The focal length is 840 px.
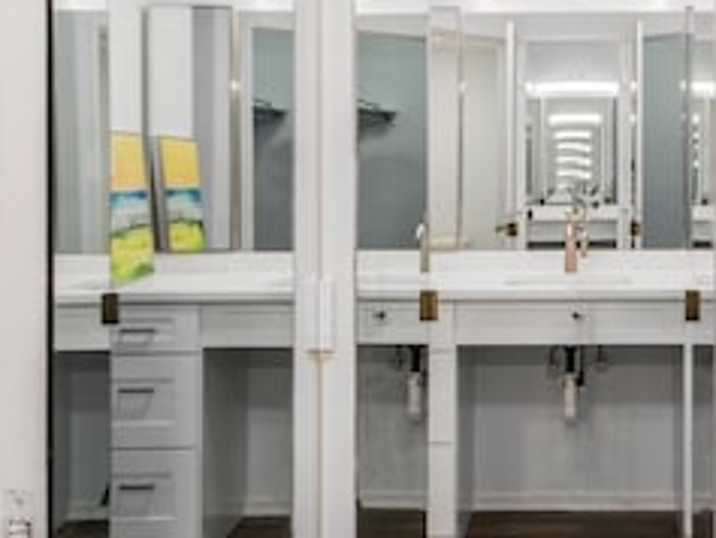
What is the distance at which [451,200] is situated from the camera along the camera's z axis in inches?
128

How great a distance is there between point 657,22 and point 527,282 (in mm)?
1118

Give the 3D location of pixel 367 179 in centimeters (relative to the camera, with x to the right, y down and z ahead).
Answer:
(3, -20, 185)

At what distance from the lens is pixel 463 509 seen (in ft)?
11.0

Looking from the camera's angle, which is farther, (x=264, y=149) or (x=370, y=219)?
(x=370, y=219)

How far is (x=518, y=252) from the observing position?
331cm

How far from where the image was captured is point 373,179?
192 cm

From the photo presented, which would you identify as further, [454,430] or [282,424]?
[454,430]

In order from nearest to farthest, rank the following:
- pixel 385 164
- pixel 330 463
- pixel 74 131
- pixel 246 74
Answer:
pixel 74 131, pixel 246 74, pixel 330 463, pixel 385 164

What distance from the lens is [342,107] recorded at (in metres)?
1.50

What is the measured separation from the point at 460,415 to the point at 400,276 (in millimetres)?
1416

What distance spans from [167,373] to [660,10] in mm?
2560

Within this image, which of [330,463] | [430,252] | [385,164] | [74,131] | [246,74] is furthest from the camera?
[430,252]

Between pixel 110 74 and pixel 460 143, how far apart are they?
2.39 meters

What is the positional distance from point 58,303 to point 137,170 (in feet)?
0.76

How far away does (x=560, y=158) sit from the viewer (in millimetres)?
3192

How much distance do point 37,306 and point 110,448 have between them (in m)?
0.21

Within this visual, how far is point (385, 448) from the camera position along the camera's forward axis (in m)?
1.99

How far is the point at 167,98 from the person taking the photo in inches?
42.3

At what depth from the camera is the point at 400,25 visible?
210 cm

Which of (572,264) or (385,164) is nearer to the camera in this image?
(385,164)

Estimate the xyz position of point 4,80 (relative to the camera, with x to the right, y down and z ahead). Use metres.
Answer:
(-0.30, -0.17, 0.82)

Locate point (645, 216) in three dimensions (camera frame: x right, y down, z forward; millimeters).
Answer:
(1113, -200, 3127)
